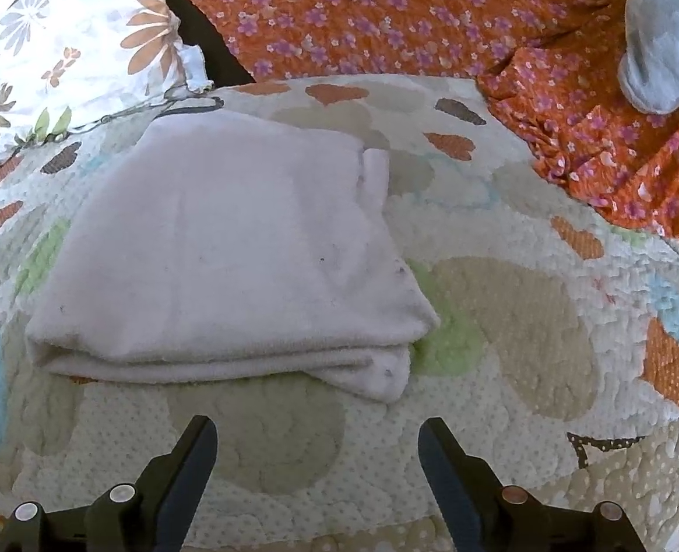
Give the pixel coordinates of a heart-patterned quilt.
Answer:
[498, 334]

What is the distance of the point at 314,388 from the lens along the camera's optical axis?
0.167 m

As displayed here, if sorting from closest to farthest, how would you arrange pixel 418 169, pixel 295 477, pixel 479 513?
pixel 479 513 < pixel 295 477 < pixel 418 169

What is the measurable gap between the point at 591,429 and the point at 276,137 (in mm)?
319

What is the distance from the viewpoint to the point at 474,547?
58 mm

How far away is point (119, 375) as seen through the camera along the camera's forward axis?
0.156 m

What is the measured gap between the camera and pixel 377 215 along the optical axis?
22.0 centimetres

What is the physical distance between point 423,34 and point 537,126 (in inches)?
10.41

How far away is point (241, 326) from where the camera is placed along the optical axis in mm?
153

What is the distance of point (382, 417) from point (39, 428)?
0.626 feet

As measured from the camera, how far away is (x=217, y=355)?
0.504ft

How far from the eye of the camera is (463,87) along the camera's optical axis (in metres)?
0.541

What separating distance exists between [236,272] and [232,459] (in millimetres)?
88

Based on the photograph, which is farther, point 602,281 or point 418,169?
point 418,169

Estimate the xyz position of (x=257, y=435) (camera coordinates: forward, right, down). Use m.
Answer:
(0.150, -0.037, 0.072)

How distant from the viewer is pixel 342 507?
130 millimetres

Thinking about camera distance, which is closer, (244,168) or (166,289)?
(166,289)

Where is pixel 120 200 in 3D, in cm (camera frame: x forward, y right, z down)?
(20.7, -14.5, -5.6)
